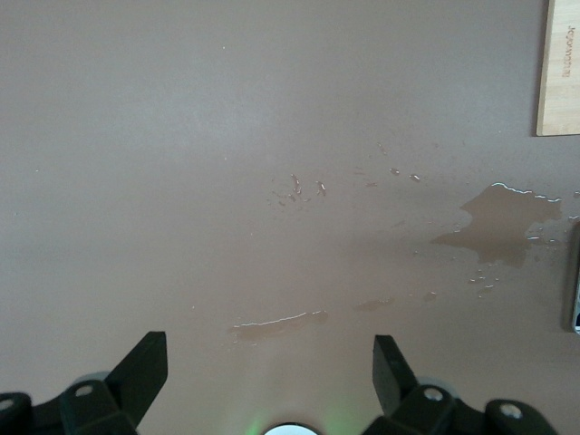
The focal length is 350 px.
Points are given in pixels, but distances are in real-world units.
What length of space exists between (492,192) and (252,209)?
404 millimetres

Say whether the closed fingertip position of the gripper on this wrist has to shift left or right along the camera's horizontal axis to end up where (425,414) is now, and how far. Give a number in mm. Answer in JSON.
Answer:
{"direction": "right", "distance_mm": 48}

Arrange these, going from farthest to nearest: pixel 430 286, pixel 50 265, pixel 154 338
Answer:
1. pixel 50 265
2. pixel 430 286
3. pixel 154 338

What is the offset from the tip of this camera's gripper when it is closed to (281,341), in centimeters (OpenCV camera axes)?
(-1.1, 16.4, 49.9)

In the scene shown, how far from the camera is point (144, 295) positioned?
0.662 m

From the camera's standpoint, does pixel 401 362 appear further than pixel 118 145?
No

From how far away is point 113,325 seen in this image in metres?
0.680

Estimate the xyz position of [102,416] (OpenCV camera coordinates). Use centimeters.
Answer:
(-5.2, 5.4, 9.6)

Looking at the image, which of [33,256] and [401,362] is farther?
[33,256]

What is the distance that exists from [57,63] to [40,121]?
10.4cm

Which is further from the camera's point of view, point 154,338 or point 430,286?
point 430,286

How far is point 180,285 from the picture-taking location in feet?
2.141

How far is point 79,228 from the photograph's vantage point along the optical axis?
0.642 metres

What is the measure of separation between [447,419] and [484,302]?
60.9cm

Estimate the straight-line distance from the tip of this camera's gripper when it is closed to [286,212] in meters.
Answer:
0.453

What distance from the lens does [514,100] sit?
54.7 cm

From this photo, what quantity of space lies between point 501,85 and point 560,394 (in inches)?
22.40

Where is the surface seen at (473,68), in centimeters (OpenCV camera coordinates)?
(28.1, -23.8, 54.1)

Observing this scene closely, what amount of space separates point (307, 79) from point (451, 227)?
1.134ft

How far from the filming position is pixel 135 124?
0.595 metres

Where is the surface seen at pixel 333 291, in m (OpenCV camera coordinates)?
(0.074, 0.126, 0.635)

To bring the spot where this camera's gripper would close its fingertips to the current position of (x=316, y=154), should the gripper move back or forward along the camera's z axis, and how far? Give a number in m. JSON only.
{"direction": "forward", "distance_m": 0.422}

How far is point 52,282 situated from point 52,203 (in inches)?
6.12

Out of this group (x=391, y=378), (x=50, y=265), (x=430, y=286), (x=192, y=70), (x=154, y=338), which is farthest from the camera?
(x=50, y=265)

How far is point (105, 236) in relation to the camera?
642 millimetres

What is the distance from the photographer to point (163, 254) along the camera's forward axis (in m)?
0.642

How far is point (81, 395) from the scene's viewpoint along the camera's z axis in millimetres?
103
